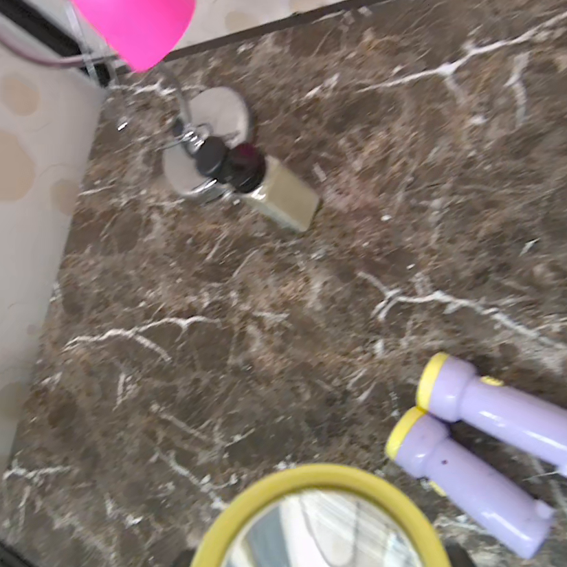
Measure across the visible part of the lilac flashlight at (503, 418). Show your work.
Physical size ~ 3.7 cm
Edges: (495, 437), (518, 389)
Apparent size = sqrt((518 - 495)**2 + (437 - 389)**2) = 53 px
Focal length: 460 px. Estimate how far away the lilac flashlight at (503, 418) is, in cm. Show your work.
Distance = focal length * physical size / apparent size = 460 * 3.7 / 53 = 32.1 cm
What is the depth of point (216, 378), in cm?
52.5
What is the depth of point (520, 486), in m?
0.350
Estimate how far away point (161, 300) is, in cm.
60.1
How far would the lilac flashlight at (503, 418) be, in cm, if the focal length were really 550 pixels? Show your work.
Distance = focal length * physical size / apparent size = 550 * 3.7 / 53 = 38.4 cm
